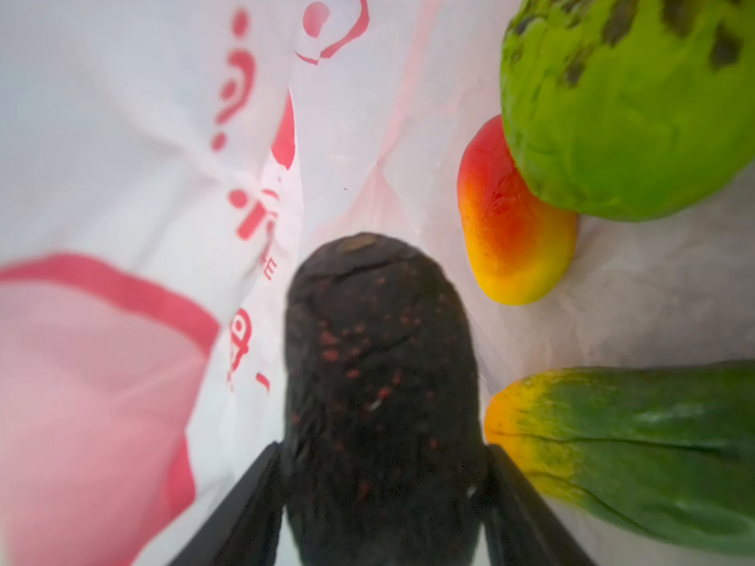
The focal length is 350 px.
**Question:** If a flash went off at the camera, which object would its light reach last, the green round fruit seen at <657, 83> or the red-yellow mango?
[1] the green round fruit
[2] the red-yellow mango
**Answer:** 2

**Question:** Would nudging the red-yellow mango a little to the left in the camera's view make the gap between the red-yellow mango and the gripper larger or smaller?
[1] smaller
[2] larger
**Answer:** 1

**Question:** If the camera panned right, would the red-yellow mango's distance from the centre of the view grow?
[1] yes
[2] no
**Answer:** 2

